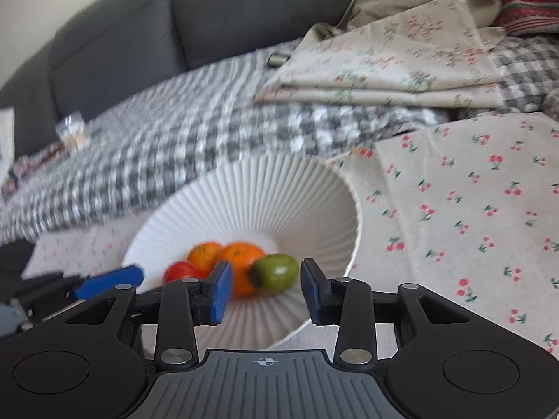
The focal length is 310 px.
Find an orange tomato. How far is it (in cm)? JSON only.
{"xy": [203, 254], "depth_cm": 24.5}
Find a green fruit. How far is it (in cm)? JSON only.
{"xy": [274, 273], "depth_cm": 19.9}
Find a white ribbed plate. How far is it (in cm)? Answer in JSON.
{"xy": [281, 202], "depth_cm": 28.0}
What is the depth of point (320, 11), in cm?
64.0
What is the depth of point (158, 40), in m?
0.794
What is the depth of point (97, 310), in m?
0.074
